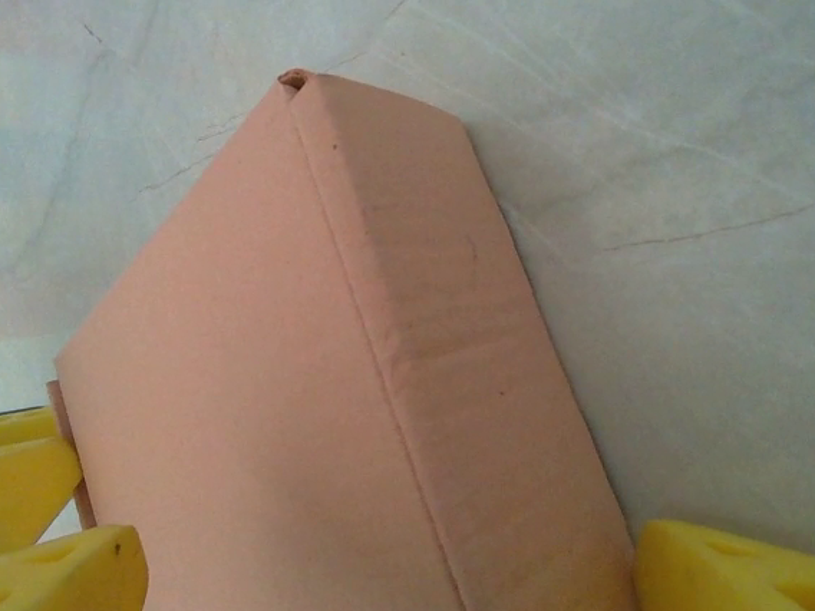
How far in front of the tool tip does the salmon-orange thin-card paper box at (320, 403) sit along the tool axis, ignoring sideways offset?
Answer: 0.009m
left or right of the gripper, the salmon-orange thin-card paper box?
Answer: Left
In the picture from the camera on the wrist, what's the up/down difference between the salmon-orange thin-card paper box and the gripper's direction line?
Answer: Up 0.024m
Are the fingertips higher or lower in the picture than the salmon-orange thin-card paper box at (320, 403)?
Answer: Lower
